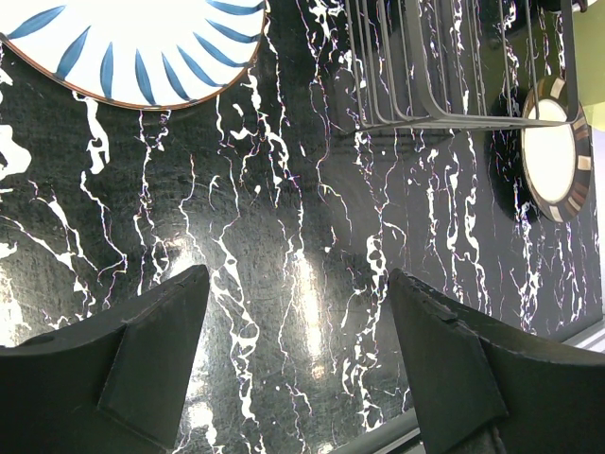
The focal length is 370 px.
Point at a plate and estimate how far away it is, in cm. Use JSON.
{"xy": [135, 54], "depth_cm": 25.9}
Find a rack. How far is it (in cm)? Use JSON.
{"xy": [450, 68], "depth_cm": 45.9}
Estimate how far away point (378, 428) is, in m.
0.388
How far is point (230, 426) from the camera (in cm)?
30.2
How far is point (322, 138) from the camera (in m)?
0.355
